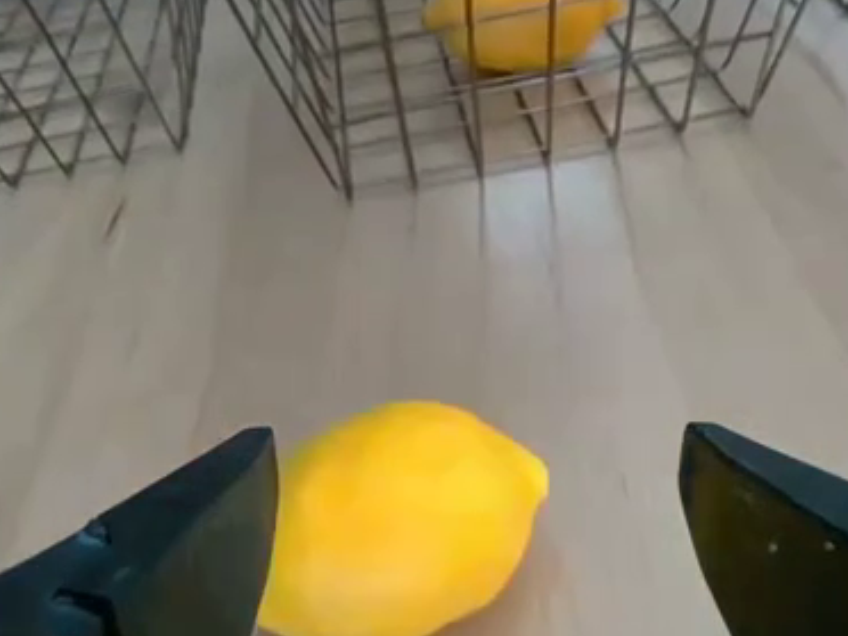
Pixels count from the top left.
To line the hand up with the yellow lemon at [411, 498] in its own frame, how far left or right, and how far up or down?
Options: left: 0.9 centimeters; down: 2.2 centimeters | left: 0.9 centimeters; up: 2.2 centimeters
left: 0.9 centimeters; down: 2.2 centimeters

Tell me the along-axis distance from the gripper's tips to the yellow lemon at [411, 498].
2.6 centimeters

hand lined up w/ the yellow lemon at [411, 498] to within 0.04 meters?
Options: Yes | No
Yes

